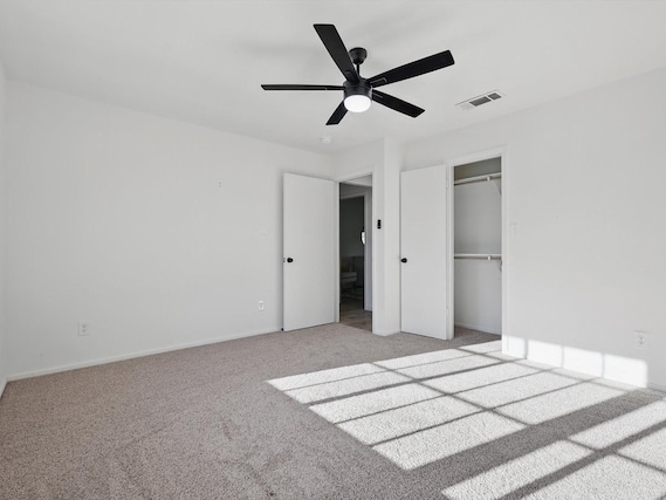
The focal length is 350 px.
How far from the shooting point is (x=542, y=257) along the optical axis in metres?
3.23

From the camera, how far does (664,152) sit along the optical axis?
2531mm

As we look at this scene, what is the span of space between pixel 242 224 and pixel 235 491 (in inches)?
124

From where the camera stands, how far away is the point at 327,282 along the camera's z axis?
5.00 m

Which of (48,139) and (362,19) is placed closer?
(362,19)

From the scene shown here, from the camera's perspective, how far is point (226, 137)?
4.18 m

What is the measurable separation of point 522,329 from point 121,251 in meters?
4.02

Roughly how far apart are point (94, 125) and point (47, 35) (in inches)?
42.3

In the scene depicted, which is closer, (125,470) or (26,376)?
(125,470)

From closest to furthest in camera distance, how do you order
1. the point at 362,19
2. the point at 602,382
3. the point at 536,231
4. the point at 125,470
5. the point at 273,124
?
1. the point at 125,470
2. the point at 362,19
3. the point at 602,382
4. the point at 536,231
5. the point at 273,124

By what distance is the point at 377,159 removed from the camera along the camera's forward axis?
4413 millimetres

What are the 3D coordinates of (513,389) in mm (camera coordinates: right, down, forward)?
(1377, 1061, 2593)

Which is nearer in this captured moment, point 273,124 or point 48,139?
point 48,139

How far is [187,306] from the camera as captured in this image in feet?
12.8

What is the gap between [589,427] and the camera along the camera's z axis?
2013 millimetres

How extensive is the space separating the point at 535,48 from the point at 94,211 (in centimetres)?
390

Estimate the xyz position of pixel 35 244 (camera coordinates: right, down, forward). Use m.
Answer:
(-2.52, -0.05, 3.07)

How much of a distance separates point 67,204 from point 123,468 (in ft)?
8.15

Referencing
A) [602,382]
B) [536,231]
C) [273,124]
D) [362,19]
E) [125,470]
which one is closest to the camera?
[125,470]

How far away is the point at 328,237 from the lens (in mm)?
5035

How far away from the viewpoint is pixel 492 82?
284 cm

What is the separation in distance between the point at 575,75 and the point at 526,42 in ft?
2.44

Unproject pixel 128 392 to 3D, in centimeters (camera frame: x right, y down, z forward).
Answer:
(-153, 107, 268)
